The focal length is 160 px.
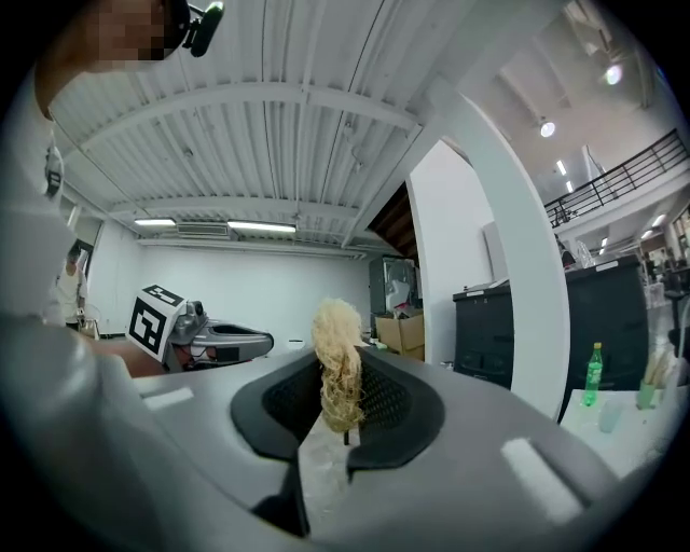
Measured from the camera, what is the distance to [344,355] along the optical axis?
0.093 meters

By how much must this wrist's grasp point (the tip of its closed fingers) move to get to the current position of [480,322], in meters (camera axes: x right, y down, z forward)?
(0.935, 0.305, 0.783)

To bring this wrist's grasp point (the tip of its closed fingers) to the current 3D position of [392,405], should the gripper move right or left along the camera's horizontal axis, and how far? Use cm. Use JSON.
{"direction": "right", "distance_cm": 3.1}

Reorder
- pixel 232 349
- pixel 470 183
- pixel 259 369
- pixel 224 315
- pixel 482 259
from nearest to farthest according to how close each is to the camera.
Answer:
pixel 259 369 < pixel 232 349 < pixel 482 259 < pixel 470 183 < pixel 224 315

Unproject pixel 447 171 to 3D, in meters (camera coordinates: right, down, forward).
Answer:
(1.558, -1.480, 1.977)

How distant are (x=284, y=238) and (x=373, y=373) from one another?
424.7 cm

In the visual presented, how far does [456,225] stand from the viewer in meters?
1.662

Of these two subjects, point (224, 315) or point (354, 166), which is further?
point (224, 315)

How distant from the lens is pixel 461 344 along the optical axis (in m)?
1.008

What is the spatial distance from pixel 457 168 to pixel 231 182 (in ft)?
11.867

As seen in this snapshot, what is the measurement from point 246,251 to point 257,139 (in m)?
2.927

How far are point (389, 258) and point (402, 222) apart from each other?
0.718m

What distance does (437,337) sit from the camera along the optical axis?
4.050 feet

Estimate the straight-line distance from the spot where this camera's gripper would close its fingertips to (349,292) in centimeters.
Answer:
404.1

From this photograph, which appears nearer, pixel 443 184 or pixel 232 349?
pixel 232 349

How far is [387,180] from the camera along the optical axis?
69.46 inches

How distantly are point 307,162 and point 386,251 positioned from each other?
9.002 ft

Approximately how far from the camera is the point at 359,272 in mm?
4330

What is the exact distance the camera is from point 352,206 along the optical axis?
8.961 feet

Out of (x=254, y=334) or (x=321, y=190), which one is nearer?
(x=254, y=334)

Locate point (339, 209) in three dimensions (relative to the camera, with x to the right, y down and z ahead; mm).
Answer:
(-88, -1042, 2686)

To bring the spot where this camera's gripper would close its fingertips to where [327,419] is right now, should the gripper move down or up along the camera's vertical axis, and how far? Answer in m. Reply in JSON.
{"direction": "down", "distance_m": 0.044}

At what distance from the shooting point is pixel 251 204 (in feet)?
7.643

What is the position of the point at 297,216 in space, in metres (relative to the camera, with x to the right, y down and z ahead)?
(-0.729, -0.840, 2.392)

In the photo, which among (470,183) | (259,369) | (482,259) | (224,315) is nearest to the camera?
(259,369)

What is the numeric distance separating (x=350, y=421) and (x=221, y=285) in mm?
4441

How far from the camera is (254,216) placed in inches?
113.37
